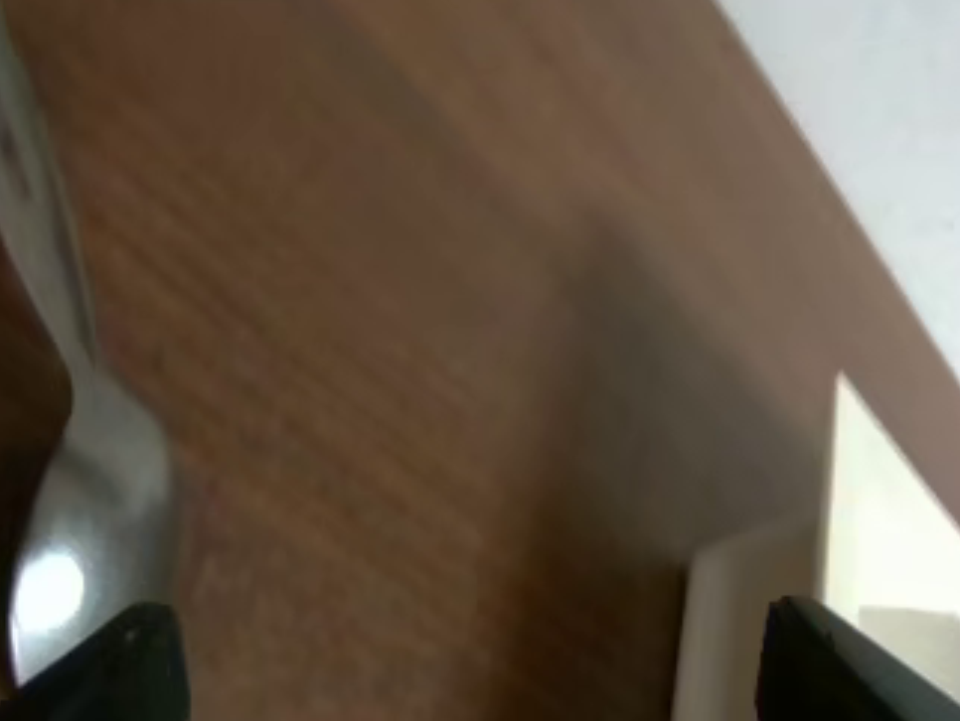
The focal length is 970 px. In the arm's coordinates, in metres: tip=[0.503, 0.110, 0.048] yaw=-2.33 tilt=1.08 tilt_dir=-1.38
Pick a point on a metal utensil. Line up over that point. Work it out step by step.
Metal utensil: pixel (102, 528)
Going straight down, the gripper lands at: (148, 649)
Error right in the image ~ -0.010 m
Error up in the image ~ 0.015 m
Image right, in the arm's axes = (cos(yaw), sin(yaw)) = (cos(-2.33), sin(-2.33)) = (-0.688, -0.725)
Image up, in the arm's axes = (-sin(yaw), cos(yaw)) = (0.725, -0.688)
Move = error right * image right + error up * image up = -0.010 * (-0.688, -0.725) + 0.015 * (0.725, -0.688) = (0.018, -0.003) m
New position = tip + move = (0.503, 0.110) + (0.018, -0.003) = (0.521, 0.107) m
Distance to move = sqrt(0.018**2 + (-0.003)**2) = 0.018 m
Already lined up (within 0.02 m)? 0.018 < 0.02, so yes
